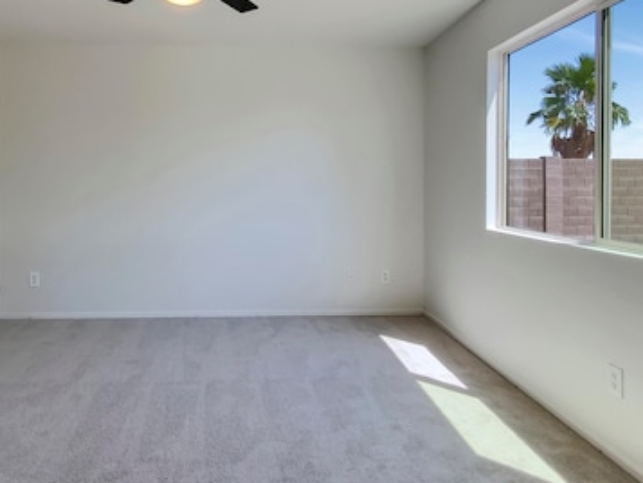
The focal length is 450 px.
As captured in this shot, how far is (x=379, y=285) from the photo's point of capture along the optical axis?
438 cm

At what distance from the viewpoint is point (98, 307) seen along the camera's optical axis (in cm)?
396

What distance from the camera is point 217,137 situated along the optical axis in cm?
391

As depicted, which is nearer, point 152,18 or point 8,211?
point 152,18

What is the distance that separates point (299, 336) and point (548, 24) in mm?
2701

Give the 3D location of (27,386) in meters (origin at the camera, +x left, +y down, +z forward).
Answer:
(1.76, 0.84, 2.68)

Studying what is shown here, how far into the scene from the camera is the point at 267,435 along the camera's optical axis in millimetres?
2361

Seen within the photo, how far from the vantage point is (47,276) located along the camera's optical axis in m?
3.86

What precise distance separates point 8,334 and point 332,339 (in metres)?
2.56

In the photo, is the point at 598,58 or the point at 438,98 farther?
the point at 438,98

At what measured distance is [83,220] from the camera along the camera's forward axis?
3836 millimetres

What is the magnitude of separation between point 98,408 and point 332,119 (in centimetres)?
286

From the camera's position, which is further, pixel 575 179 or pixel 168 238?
pixel 168 238

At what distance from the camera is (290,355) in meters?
3.34

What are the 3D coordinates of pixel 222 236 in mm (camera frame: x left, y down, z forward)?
(915, -63, 4054)

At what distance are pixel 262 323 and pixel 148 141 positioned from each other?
1881 millimetres

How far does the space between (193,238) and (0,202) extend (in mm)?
1744

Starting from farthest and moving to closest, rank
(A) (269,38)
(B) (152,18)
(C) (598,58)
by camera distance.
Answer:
(A) (269,38)
(B) (152,18)
(C) (598,58)

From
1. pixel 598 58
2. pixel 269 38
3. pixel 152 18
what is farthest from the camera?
pixel 269 38

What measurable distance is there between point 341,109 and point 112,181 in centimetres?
217

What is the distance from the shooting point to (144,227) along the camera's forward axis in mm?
3925

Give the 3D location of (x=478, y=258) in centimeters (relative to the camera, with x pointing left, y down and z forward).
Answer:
(-108, 8, 344)

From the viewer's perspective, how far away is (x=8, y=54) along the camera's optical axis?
3.52 meters
